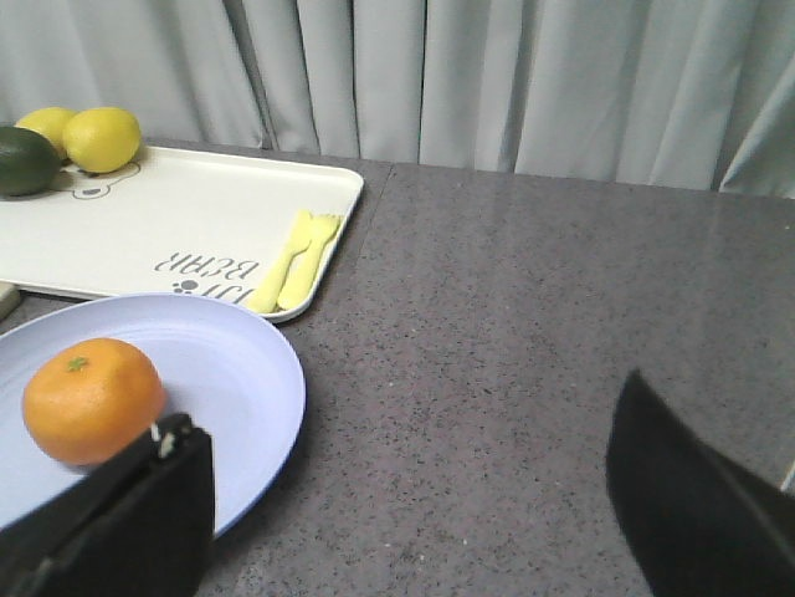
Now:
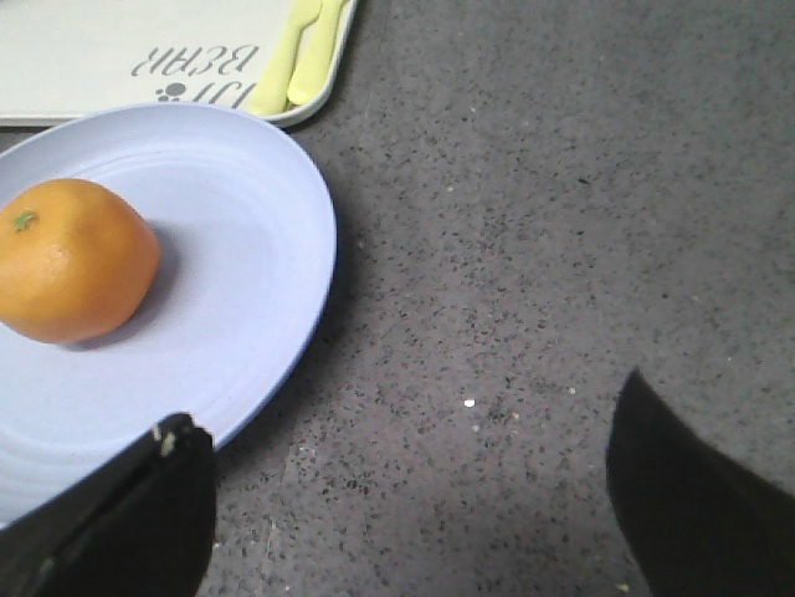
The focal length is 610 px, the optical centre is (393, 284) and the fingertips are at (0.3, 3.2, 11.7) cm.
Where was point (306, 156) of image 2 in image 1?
[287, 343]
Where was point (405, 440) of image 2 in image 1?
[335, 569]
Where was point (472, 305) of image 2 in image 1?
[398, 471]
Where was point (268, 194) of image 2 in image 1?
[253, 369]
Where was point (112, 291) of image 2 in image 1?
[129, 425]
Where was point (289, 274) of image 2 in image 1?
[262, 431]
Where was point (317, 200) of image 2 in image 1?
[291, 377]
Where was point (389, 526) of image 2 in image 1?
out of view
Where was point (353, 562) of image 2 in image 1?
out of view
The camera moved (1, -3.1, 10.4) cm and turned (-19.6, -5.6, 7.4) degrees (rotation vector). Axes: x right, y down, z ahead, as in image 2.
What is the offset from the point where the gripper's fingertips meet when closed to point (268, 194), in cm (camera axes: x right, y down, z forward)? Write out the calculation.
Match in image 1: (253, 369)
Lens distortion: small
With the camera's turn undone = (253, 369) rotated by (19.6, 5.6, -7.4) degrees = (313, 172)
Disparity in x = 313 - 268 = 45 px
Pixels from centre = 313 - 393 = -80 px
Depth = (focal length × move right - pixels from centre × move ahead) / disparity = (610 × 1 - (-80) × 10.4) / 45 = (610 - (-832)) / 45 = 1442 / 45 = 32.0 cm
Right of the camera = (x - centre x) × depth / focal length = (268 - 393) × 32.0 / 610 = -6.6 cm
Down from the camera = (y - centre y) × depth / focal length = (194 - 284) × 32.0 / 610 = -4.7 cm
Offset = (right, down, depth) - fingertips = (-6.6, -4.7, 32.0) - (0.3, 3.2, 11.7) = (-6.9, -7.9, 20.3) cm
Would the fingertips close on that exact spot? no
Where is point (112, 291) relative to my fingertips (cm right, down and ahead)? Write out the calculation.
Match in image 1: (129, 425)
Lens distortion: small
With the camera's turn undone = (129, 425) rotated by (19.6, 5.6, -7.4) degrees = (209, 240)
Disparity in x = 209 - 112 = 97 px
Pixels from centre = 209 - 393 = -184 px
Depth = (focal length × move right - pixels from centre × move ahead) / disparity = (610 × 1 - (-184) × 10.4) / 97 = (610 - (-1913.6)) / 97 = 2523.6 / 97 = 26.0 cm
Right of the camera = (x - centre x) × depth / focal length = (112 - 393) × 26.0 / 610 = -12.0 cm
Down from the camera = (y - centre y) × depth / focal length = (291 - 284) × 26.0 / 610 = 0.3 cm
Offset = (right, down, depth) - fingertips = (-12.0, 0.3, 26.0) - (0.3, 3.2, 11.7) = (-12.3, -2.9, 14.3) cm
Would the fingertips close on that exact spot? no
